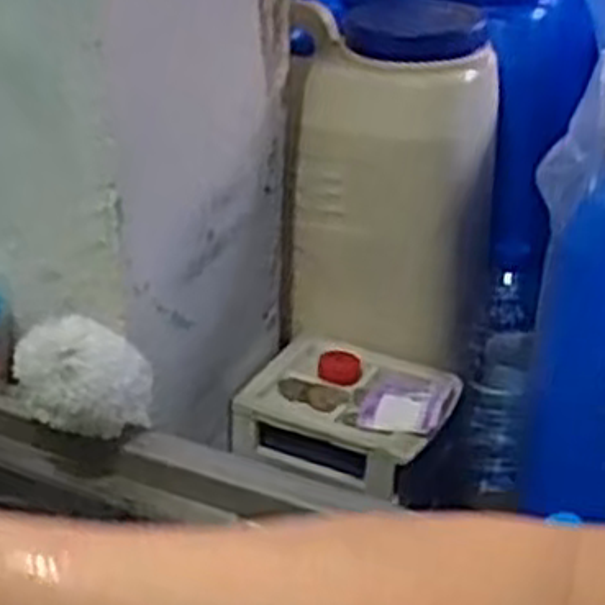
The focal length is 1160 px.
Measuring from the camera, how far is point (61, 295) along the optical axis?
2.565ft

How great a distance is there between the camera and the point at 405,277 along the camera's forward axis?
101.3 cm

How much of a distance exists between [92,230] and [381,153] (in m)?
0.299

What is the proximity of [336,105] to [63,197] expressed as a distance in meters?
0.313

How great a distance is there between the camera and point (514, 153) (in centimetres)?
95.8

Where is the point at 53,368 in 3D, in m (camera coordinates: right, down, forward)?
(-0.155, 0.041, 0.724)

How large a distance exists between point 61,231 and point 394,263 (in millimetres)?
343

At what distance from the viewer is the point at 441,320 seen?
3.413 ft

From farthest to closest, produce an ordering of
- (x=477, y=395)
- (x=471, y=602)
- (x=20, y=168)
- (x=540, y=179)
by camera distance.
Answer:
1. (x=477, y=395)
2. (x=540, y=179)
3. (x=20, y=168)
4. (x=471, y=602)

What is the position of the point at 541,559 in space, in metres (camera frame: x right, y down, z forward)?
(0.074, 0.080, 0.351)

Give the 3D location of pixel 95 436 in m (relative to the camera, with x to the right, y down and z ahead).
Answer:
(-0.136, 0.089, 0.762)

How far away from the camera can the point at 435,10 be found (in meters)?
1.018

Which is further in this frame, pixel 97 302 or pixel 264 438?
pixel 264 438

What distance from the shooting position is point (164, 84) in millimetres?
773

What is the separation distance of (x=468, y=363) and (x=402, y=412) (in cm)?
14.2

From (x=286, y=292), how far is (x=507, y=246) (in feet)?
0.660

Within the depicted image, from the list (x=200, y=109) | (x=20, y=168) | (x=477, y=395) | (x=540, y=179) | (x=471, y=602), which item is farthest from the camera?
(x=477, y=395)

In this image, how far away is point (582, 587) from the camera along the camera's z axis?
341 mm

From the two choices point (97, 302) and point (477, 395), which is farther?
point (477, 395)

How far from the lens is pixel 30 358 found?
736 mm

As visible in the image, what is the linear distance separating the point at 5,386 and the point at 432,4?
50.6 cm

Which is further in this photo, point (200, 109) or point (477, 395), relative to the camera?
point (477, 395)

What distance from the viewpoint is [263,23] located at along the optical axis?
2.859 ft
